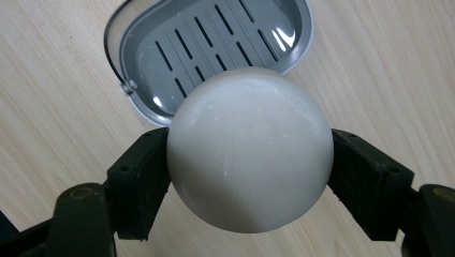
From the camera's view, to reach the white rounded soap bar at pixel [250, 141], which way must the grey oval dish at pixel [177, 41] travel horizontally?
right
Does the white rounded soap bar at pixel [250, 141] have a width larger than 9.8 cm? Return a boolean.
false
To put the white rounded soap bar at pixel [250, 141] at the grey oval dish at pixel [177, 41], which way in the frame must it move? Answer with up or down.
up
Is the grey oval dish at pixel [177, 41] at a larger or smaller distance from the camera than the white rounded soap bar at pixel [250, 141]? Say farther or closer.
farther
